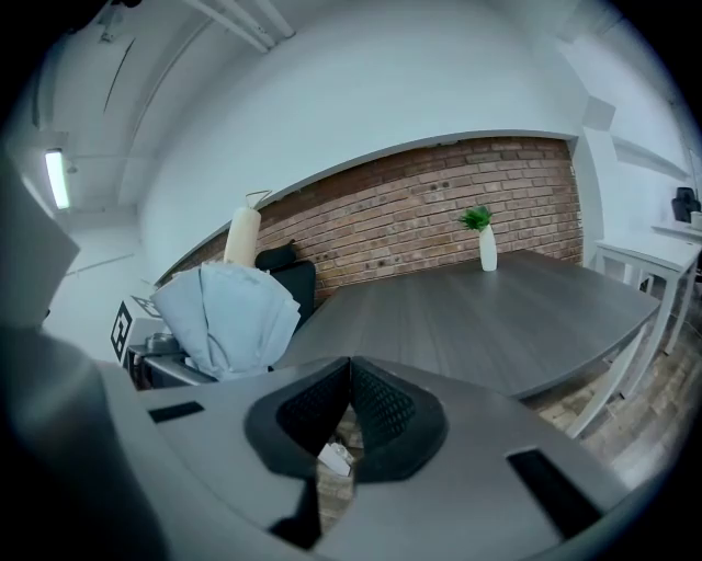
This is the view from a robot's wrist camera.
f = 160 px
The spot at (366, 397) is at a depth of 3.3 inches.
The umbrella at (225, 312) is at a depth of 4.1 inches.
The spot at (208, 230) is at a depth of 44.1 inches.
